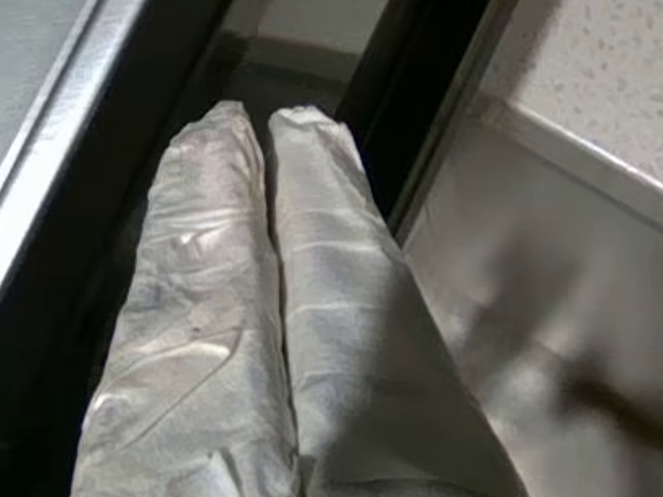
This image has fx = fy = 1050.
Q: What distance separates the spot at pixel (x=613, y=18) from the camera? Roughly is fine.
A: Its depth is about 17 inches.
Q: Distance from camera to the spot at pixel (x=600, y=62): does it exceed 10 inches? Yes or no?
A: Yes
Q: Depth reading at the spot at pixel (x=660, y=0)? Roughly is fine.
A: 17 inches.
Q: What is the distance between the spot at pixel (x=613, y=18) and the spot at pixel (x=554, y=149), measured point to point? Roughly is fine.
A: About 2 inches.
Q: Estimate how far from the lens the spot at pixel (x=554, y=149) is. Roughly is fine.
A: It's about 17 inches away.
